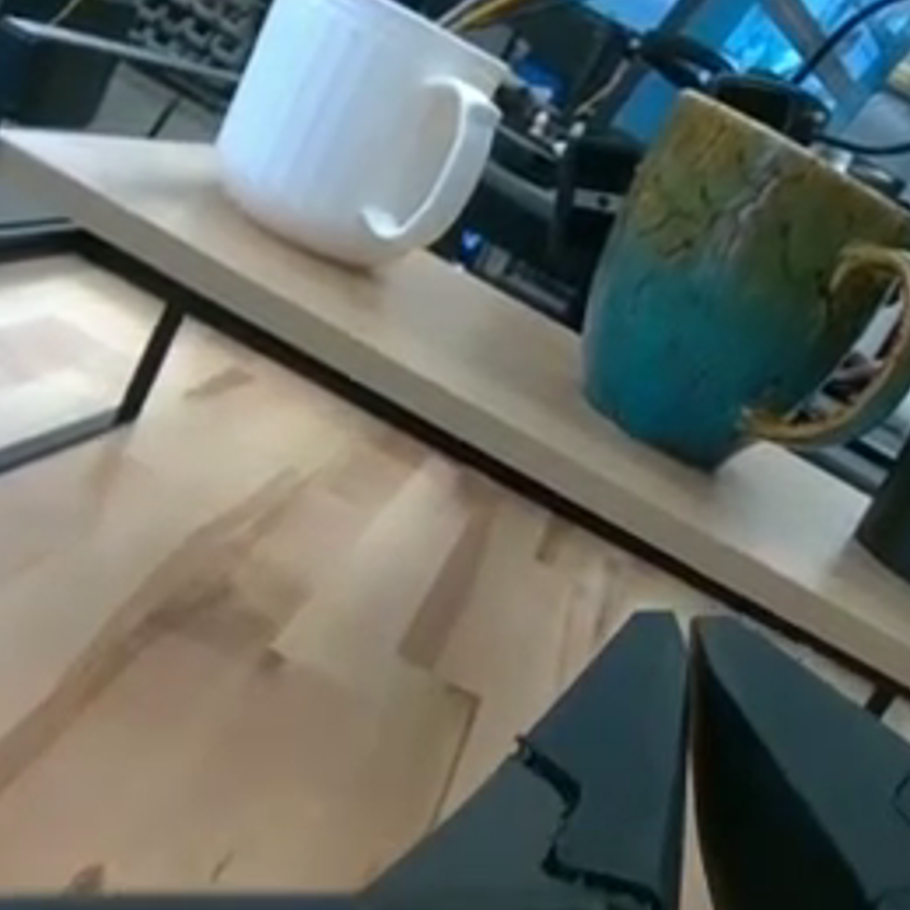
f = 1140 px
Estimate the white mug's real width, not how big it looks in the image. (Unit: centimeters) Round it. Number only. 9
If I'm looking through this camera, how far away is the white mug (centimeters)? Round it. Number only. 39
